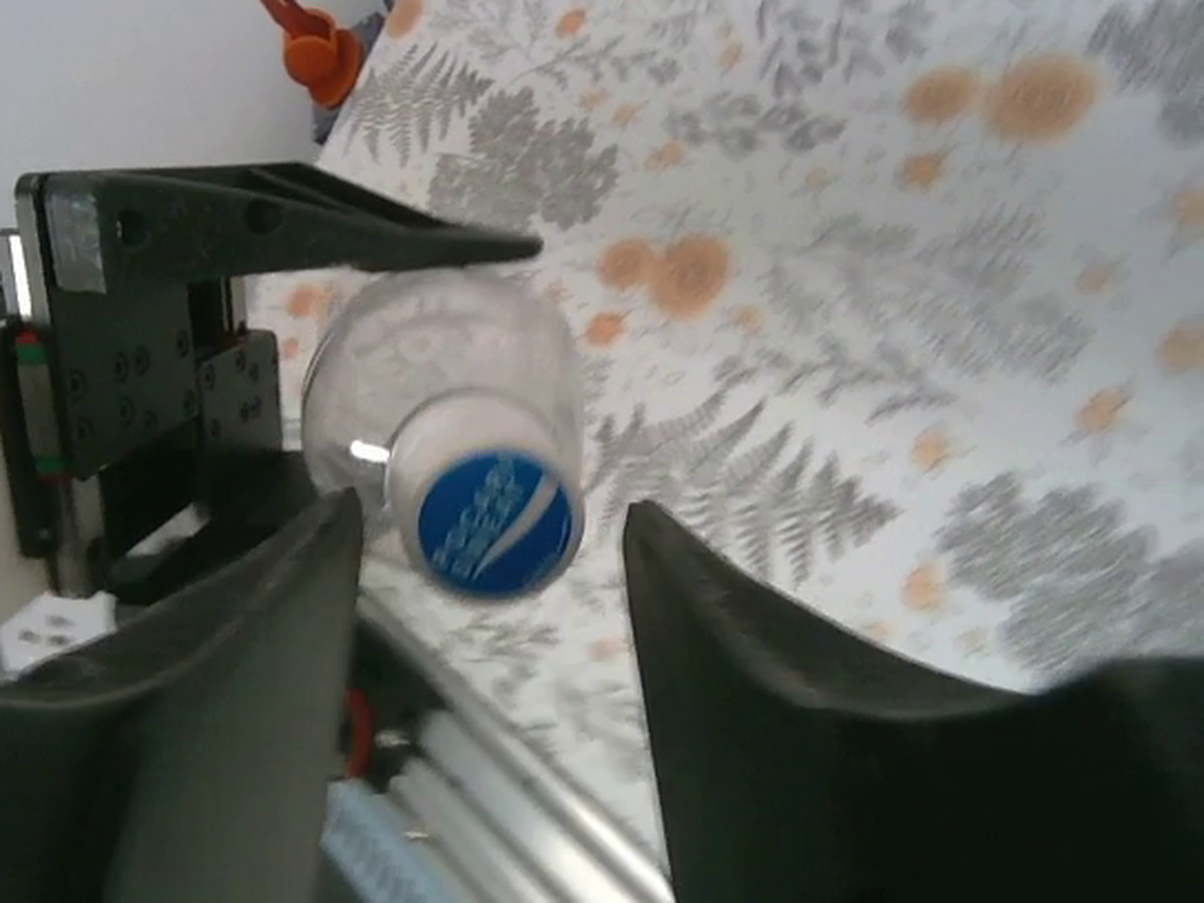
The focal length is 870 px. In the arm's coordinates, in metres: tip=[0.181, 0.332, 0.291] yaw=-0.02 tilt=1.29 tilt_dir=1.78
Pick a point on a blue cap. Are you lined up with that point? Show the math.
Blue cap: pixel (492, 512)
Where the gripper would land if lowered vertically: (489, 513)
Offset right in the picture ≈ 0.010 m
Offset up in the picture ≈ -0.003 m
Picture right, in the arm's axes = (cos(yaw), sin(yaw)) = (cos(-0.02), sin(-0.02)) = (1.000, -0.020)
Picture up, in the arm's axes = (-sin(yaw), cos(yaw)) = (0.020, 1.000)
Move = offset right × picture right + offset up × picture up = 0.010 × (1.000, -0.020) + (-0.003) × (0.020, 1.000) = (0.010, -0.003) m
Target = tip + move = (0.181, 0.332) + (0.010, -0.003) = (0.191, 0.329) m
Length of the move = √(0.010² + (-0.003)²) = 0.010 m
Lined up (within 0.02 m)? 0.010 < 0.02, so yes
